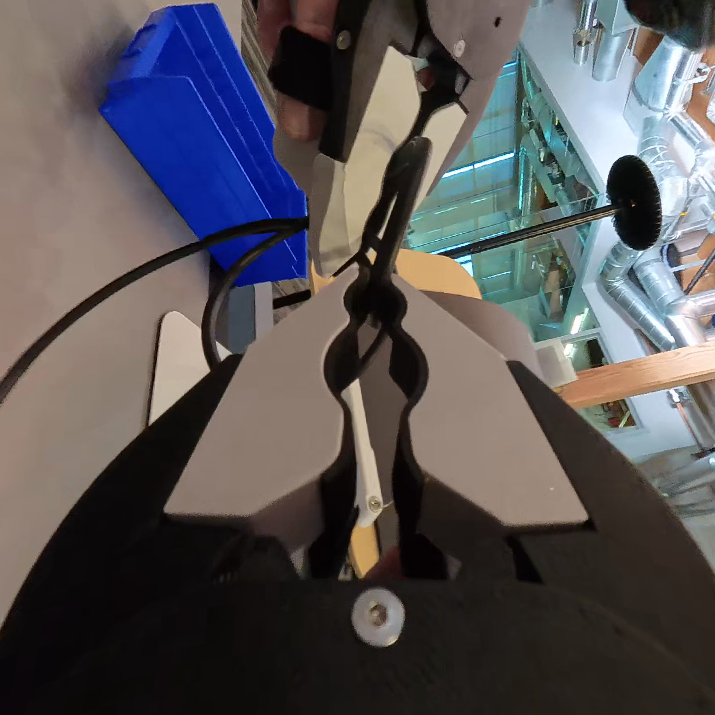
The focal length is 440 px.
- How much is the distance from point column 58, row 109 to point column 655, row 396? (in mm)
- 4357 millimetres
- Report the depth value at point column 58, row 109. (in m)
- 0.363 metres
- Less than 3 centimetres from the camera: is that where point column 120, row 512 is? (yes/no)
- no
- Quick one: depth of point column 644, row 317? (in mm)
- 3413 millimetres
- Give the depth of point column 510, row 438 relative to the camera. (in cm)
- 7.7 centimetres
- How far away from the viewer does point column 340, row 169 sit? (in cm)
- 15.4 centimetres
